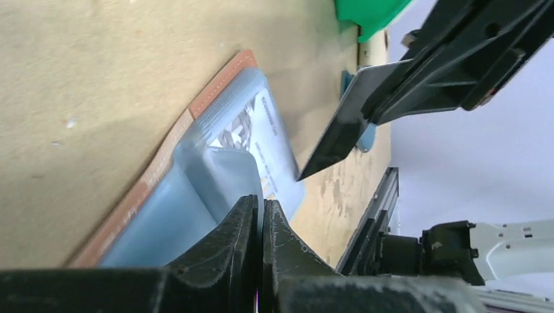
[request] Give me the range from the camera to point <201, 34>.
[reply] It's about 6.3 inches away.
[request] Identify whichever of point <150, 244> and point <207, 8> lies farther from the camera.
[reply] That's point <207, 8>.
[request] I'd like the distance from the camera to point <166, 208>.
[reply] Approximately 5.2 inches.
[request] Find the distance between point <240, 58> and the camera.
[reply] The camera is 7.4 inches from point <240, 58>.
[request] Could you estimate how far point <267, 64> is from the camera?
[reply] Around 8.7 inches.
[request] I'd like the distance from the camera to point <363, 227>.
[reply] The camera is 19.3 inches from point <363, 227>.
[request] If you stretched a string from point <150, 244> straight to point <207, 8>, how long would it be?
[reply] Roughly 4.5 inches in a straight line.
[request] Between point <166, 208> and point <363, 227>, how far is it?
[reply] My estimate is 16.0 inches.
